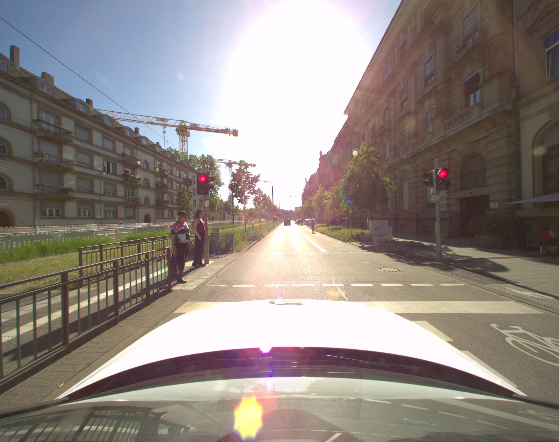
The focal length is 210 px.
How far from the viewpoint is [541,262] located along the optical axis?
6.38 metres

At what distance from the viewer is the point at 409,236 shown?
1531cm

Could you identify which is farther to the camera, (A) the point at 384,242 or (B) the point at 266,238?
(B) the point at 266,238

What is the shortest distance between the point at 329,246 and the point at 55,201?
29.6 metres

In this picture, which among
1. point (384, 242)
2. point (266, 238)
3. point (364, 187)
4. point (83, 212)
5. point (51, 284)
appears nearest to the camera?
point (51, 284)

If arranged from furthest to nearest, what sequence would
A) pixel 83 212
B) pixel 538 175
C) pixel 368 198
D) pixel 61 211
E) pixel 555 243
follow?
pixel 83 212, pixel 61 211, pixel 368 198, pixel 538 175, pixel 555 243

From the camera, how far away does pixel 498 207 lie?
10.2 meters

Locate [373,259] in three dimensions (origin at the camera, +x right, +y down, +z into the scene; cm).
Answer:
(350, 151, 815)

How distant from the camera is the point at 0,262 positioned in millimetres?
9079

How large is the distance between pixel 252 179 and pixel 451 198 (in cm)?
1358

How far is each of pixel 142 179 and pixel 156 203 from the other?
17.5ft

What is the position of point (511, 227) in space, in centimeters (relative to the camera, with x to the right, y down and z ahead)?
(954, 31, 874)

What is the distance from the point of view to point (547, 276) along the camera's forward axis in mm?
5069

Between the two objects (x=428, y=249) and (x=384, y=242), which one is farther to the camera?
(x=384, y=242)

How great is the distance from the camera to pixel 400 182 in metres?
19.4

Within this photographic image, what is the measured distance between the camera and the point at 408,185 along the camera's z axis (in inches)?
718

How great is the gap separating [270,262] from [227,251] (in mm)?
3421

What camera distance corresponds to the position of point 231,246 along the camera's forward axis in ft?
34.0

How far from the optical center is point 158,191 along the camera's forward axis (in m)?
39.8

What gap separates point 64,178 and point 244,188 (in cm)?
2297

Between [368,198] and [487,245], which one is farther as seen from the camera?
[368,198]

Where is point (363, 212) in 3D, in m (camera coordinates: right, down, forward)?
(11.31, -1.04, 29.45)

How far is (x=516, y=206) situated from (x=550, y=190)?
1323mm
